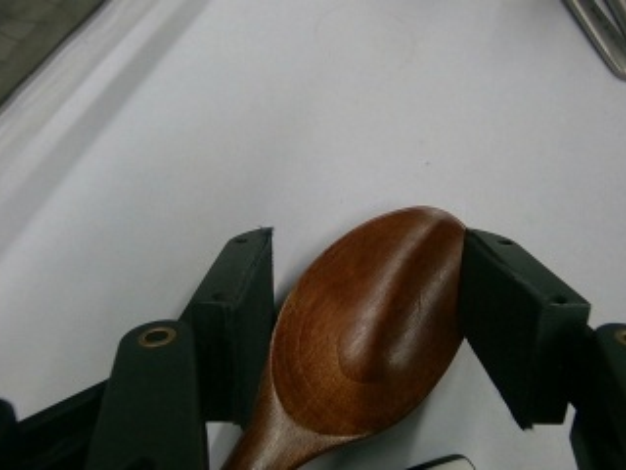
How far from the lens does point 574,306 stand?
63mm

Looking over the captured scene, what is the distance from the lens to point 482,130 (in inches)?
5.84

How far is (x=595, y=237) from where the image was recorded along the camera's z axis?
132 millimetres

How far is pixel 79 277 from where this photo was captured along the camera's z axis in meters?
0.115

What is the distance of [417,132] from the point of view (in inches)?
5.73

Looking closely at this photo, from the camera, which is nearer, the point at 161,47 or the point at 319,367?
the point at 319,367

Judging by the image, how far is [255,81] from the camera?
0.150 metres

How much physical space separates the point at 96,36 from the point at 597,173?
0.604 ft

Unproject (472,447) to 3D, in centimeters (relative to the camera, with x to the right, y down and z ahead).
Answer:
(4.0, 5.3, 10.3)

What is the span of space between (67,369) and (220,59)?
0.111 m

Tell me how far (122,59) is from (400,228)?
11.7 cm

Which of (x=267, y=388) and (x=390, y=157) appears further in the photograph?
(x=390, y=157)

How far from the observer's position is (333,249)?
100mm

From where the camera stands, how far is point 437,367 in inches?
3.54

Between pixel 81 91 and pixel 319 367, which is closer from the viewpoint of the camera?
pixel 319 367

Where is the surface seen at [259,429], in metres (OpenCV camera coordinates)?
(-0.010, 0.038, 0.082)

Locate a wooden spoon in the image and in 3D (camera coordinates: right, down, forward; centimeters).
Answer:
(370, 324), at (1.2, 1.9, 8.9)
